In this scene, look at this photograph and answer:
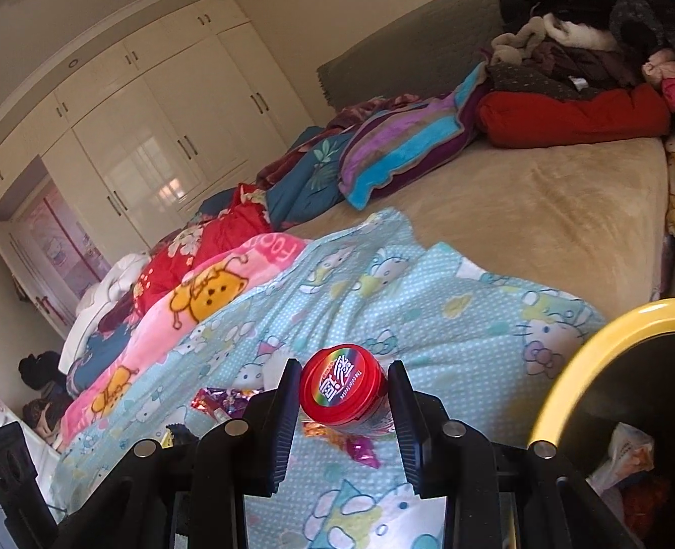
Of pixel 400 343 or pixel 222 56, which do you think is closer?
pixel 400 343

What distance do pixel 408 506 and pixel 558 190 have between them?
0.49 meters

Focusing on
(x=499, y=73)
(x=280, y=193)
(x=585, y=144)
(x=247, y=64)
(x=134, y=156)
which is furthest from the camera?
(x=247, y=64)

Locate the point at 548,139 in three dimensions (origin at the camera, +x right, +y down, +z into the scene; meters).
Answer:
(0.466, -0.311, 0.526)

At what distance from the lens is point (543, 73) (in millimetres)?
511

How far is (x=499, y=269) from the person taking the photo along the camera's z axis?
340 mm

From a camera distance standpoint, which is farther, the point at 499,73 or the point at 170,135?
the point at 170,135

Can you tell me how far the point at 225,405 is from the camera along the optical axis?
0.35m

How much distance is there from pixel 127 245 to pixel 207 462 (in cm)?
293.0

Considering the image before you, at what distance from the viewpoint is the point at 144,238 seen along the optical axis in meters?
2.39

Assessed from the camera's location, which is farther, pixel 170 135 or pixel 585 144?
pixel 170 135

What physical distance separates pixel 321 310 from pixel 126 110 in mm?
2912

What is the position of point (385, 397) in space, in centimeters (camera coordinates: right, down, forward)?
(1.8, 4.7, 11.1)

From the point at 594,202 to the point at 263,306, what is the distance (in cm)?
59.3

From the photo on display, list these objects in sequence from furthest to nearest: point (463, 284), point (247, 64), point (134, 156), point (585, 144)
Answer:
point (247, 64) > point (134, 156) > point (585, 144) > point (463, 284)

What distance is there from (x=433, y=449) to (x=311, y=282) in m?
0.46

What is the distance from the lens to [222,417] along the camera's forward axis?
0.32 m

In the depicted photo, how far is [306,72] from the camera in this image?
243.1cm

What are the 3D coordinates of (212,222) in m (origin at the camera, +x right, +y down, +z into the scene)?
(-0.414, -0.175, 0.964)

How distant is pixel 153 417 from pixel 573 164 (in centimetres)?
91.9

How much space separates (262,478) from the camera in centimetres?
6.2

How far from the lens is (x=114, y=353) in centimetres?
79.1

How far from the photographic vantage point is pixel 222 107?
97.35 inches
